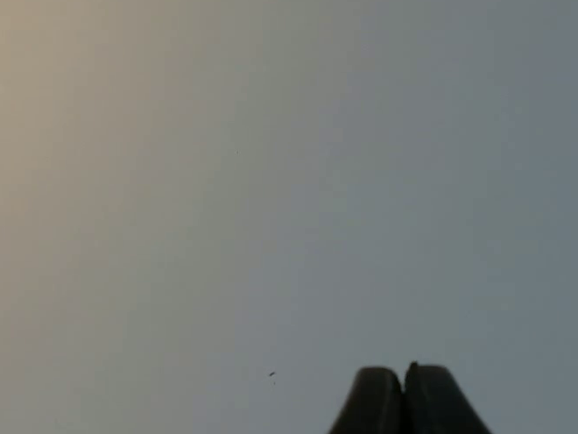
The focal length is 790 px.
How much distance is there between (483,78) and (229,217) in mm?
232

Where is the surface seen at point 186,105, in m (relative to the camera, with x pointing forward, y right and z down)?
(0.665, -0.083, -0.091)

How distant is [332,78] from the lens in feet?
2.06

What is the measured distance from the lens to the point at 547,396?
0.58 meters

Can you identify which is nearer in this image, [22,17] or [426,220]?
[426,220]

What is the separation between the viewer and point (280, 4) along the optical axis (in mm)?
638

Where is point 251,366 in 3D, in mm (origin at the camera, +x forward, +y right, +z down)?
(656, -30, 122)

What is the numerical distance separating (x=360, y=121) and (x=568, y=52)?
0.544 feet

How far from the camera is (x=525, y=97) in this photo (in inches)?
22.97

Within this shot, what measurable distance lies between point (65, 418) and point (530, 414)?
0.39m

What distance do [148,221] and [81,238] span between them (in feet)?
0.20

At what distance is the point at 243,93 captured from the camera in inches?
25.56

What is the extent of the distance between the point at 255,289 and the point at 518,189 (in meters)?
0.23

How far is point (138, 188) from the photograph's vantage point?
26.82 inches

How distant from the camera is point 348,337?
2.072 ft

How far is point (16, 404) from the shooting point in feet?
2.37

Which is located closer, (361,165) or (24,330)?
(361,165)

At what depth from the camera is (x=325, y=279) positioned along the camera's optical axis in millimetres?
636

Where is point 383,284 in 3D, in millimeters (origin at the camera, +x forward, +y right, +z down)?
(621, 74, 53)

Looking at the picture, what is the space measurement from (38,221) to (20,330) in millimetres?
96
